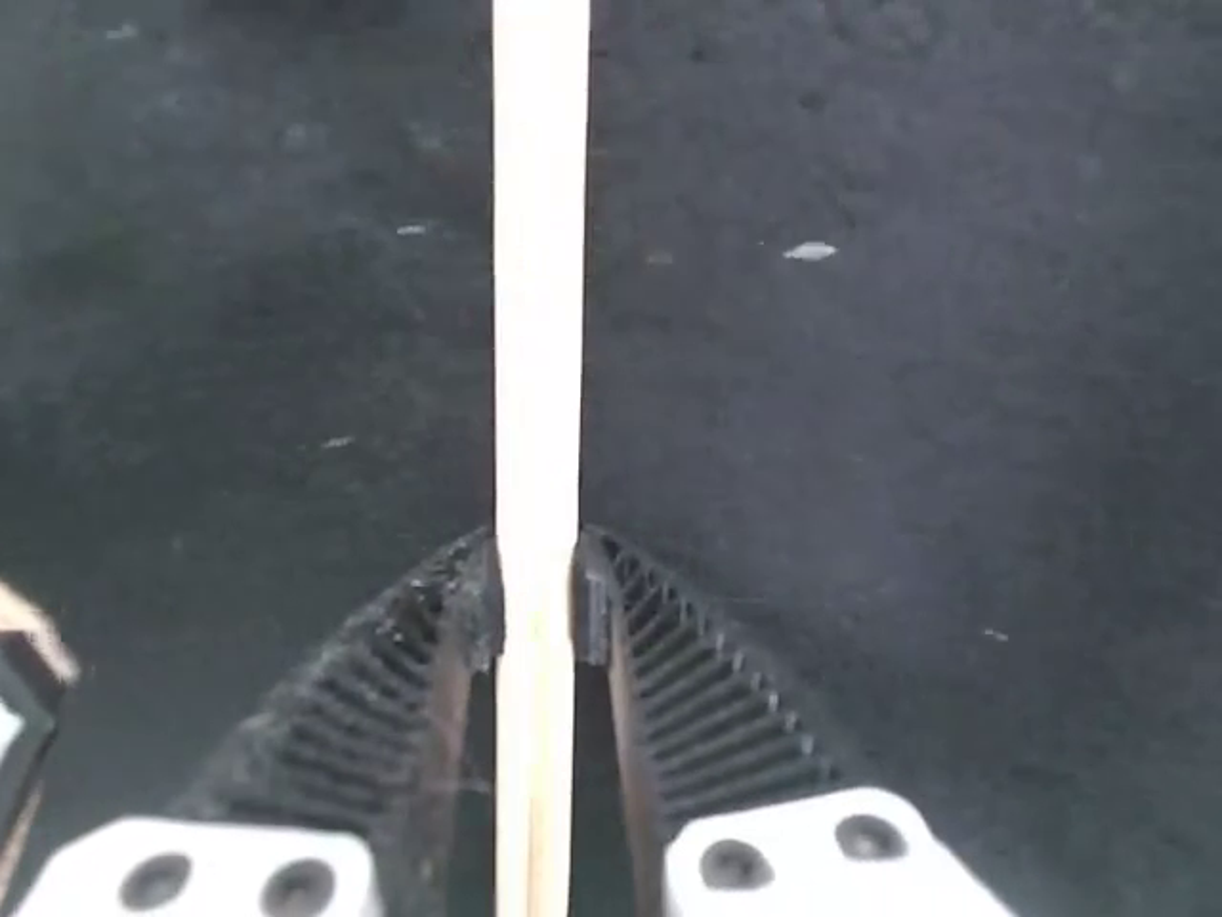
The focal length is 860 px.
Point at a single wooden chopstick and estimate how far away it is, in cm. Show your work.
Position in the image: (537, 287)
Edges: (495, 458), (579, 458)
Span in pixels = 579 − 495 = 84 px
True span ≈ 1.2 cm
Depth = focal length × true span ÷ span in pixels = 860 × 1.2 ÷ 84 = 12.3 cm
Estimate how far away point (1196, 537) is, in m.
0.12
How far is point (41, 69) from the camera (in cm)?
11.4
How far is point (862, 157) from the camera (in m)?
0.11
